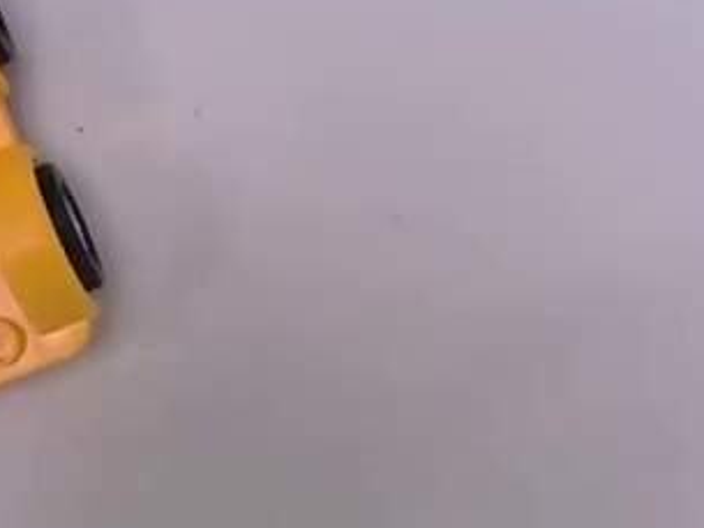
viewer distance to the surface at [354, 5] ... 19.8 centimeters
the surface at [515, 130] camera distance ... 20.3 centimeters
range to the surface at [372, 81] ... 19.8 centimeters
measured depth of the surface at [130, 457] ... 18.9 centimeters
